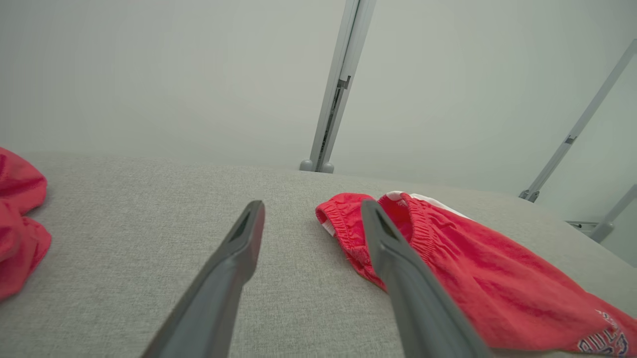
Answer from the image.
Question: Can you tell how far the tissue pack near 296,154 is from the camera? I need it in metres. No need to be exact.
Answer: This image doesn't seem to have a tissue pack in it.

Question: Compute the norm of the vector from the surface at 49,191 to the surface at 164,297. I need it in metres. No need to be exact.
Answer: 0.20m.

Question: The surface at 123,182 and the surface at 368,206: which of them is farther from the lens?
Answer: The surface at 123,182.

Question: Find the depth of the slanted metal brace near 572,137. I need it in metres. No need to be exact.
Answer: 0.92m.

